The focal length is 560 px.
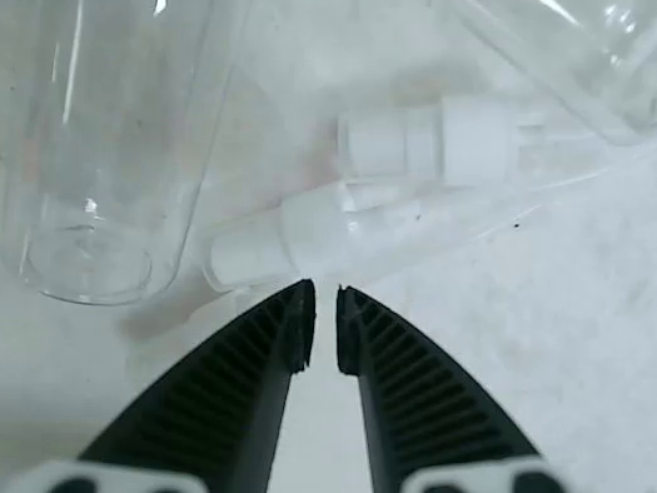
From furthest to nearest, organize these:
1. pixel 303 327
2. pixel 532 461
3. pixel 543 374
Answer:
pixel 543 374, pixel 303 327, pixel 532 461

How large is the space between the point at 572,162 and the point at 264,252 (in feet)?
0.297

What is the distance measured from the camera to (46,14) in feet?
0.475

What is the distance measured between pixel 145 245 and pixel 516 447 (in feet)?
0.395

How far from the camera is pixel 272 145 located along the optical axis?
6.09 inches

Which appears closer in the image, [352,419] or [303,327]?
[303,327]

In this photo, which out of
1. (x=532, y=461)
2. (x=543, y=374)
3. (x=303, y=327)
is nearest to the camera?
(x=532, y=461)

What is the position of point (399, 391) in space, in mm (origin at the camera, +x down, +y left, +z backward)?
(26, -13, -102)

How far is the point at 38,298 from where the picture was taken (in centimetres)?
17.8

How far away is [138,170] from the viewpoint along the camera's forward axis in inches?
6.28

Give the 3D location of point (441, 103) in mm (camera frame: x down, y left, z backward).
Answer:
(-37, -29, -145)

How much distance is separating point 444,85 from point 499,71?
0.047 ft

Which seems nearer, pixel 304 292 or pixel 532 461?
pixel 532 461

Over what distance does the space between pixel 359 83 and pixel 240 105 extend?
3.2 cm

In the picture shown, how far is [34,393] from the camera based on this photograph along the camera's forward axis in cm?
19.3

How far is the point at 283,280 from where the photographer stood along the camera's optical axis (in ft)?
0.562

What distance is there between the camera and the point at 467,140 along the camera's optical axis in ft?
0.470

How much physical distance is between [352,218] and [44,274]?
94 millimetres

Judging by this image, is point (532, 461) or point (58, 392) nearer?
point (532, 461)

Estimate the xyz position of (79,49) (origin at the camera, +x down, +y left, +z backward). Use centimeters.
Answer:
(-5.1, 6.4, -14.8)

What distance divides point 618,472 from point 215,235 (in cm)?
16.2

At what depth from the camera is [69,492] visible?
7.5 centimetres

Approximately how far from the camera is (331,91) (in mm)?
148
